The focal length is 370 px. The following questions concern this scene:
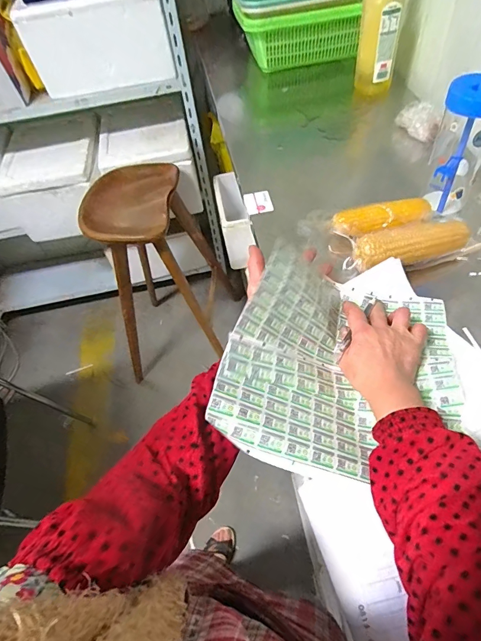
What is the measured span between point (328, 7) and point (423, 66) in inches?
10.57

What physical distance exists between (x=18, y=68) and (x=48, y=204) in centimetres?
37.3

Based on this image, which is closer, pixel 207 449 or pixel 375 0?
pixel 207 449

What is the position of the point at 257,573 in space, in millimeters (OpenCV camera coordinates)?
(56, 813, 1109)

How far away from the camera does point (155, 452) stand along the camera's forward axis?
1.165 ft

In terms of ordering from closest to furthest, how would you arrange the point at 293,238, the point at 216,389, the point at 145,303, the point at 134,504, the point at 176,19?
the point at 134,504 < the point at 216,389 < the point at 293,238 < the point at 176,19 < the point at 145,303

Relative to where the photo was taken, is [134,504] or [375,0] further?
[375,0]

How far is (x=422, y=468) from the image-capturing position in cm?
29.8

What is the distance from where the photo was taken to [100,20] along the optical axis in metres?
1.120

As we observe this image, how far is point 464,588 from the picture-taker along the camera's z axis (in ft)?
0.738

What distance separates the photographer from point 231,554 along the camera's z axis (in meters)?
1.116

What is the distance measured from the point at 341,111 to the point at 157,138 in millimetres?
728

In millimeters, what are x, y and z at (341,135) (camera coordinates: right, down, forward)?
(247, -438, 919)

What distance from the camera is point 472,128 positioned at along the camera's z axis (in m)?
0.520

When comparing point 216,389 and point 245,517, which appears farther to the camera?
point 245,517

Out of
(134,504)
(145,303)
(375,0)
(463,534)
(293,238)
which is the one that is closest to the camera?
(463,534)

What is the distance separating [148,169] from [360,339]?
1.068 metres

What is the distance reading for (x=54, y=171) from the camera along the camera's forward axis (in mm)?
1276

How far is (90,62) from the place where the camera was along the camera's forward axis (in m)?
1.195

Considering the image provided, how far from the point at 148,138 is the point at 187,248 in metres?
0.424

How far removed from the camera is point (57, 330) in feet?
5.841

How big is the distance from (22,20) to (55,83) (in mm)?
151

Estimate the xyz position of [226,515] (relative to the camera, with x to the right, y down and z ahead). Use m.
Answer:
(-0.046, 0.662, 1.194)
